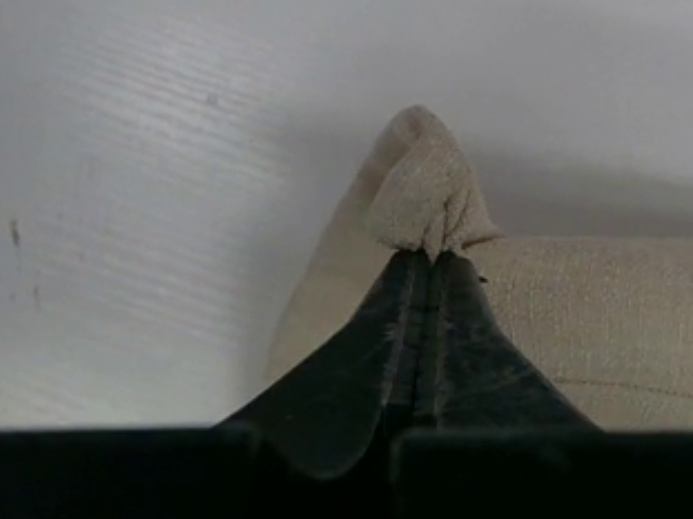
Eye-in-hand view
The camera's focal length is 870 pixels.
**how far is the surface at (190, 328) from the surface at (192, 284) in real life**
Somewhere around 0.6 inches.

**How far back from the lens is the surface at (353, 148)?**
That's 11.1 inches.

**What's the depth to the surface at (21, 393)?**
Roughly 11.4 inches.

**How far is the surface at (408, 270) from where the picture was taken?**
It's roughly 5.2 inches from the lens.

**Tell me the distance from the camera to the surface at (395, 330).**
4.2 inches from the camera.

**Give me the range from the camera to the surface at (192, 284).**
Looks like 11.3 inches.

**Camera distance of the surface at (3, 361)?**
That's 11.4 inches.

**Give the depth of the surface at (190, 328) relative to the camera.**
It's 11.3 inches away.

